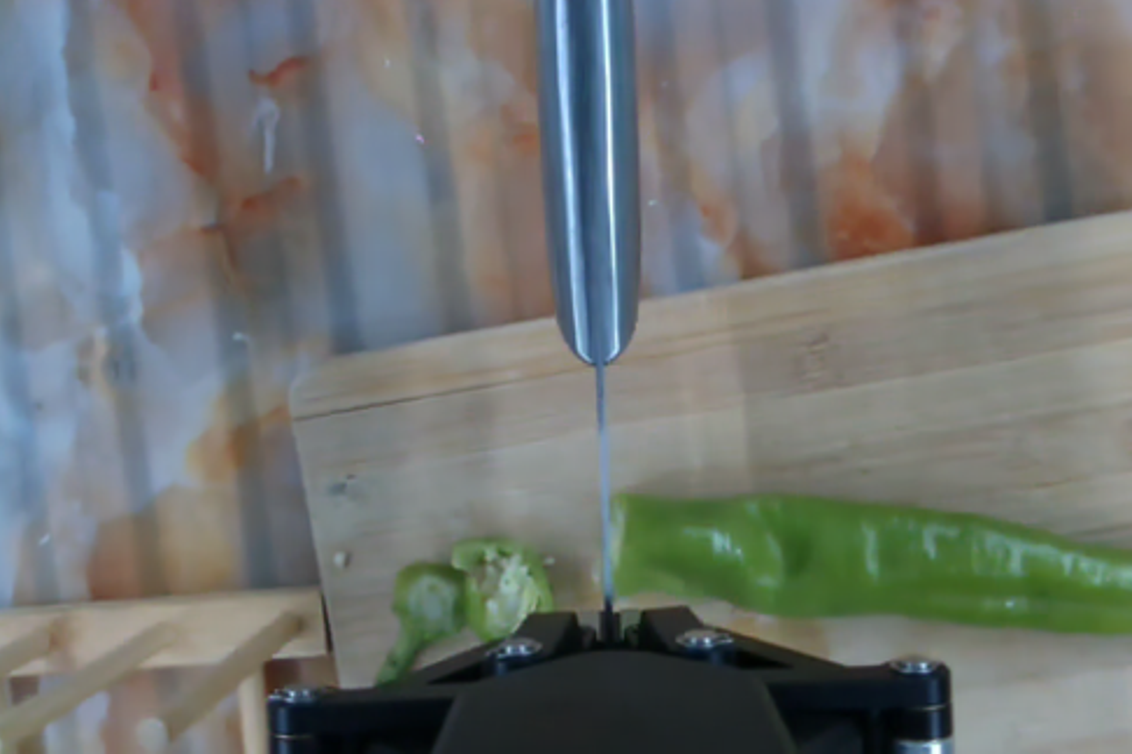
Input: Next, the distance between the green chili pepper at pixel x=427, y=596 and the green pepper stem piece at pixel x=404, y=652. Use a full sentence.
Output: A string stretched from the green chili pepper at pixel x=427, y=596 to the green pepper stem piece at pixel x=404, y=652 would measure 0.9 in.
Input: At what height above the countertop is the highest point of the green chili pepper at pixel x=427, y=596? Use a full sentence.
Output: Measured up from the countertop, the highest point of the green chili pepper at pixel x=427, y=596 is at 1.0 in.
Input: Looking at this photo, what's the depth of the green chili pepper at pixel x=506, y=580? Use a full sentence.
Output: From the lens, the green chili pepper at pixel x=506, y=580 is about 13.2 in away.
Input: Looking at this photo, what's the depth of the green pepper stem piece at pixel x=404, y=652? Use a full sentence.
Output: From the viewpoint of this photo, the green pepper stem piece at pixel x=404, y=652 is 13.5 in away.
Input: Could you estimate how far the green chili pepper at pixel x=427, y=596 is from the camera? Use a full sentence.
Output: The green chili pepper at pixel x=427, y=596 is at a depth of 13.3 in.
